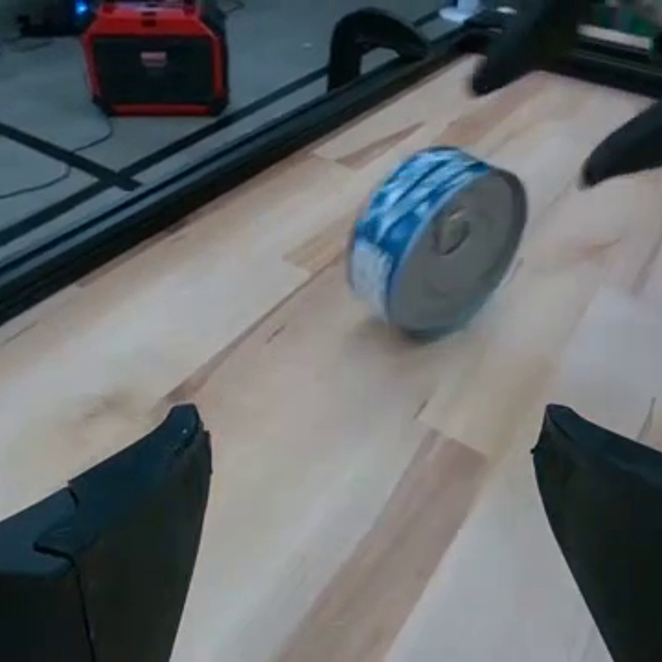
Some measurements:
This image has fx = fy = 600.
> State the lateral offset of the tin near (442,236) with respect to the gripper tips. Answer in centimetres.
right by 4.3
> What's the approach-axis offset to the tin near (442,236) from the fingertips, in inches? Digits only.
6.3
